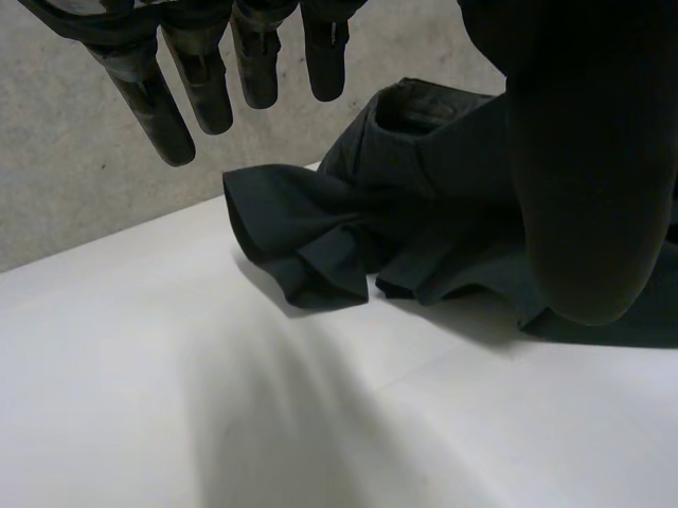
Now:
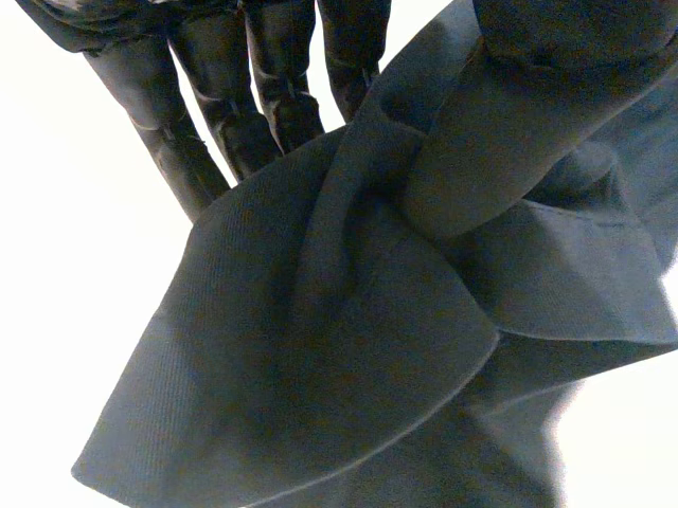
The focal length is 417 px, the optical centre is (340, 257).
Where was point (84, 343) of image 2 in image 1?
[65, 262]
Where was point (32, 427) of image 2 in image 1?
[5, 323]
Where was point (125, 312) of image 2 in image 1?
[111, 242]
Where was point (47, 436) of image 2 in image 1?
[20, 331]
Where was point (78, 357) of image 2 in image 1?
[59, 272]
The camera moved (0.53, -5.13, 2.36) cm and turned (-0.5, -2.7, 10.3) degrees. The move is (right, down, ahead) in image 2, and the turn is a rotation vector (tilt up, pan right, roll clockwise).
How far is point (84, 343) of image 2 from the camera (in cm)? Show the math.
Same point in image 1: (65, 262)
Lens distortion: small
Corrected for the turn = (65, 262) rotated by (0.5, 2.7, -10.3) degrees = (97, 304)
Parallax in y = 304 - 343 = -39 px
Pixels from centre = 304 - 257 = 47 px
Depth = (focal length × move down - pixels from centre × move ahead) / parallax = (417 × (-5.13) - 47 × 2.36) / (-39) = (-2139.21 - 110.92) / (-39) = -2250.13 / (-39) = 57.7 cm
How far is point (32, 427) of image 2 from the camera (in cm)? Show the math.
Same point in image 1: (5, 323)
Lens distortion: small
Corrected for the turn = (5, 323) rotated by (0.5, 2.7, -10.3) degrees = (53, 372)
Parallax in y = 372 - 427 = -55 px
Pixels from centre = 372 - 257 = 115 px
Depth = (focal length × move down - pixels from centre × move ahead) / parallax = (417 × (-5.13) - 115 × 2.36) / (-55) = (-2139.21 - 271.4) / (-55) = -2410.61 / (-55) = 43.8 cm
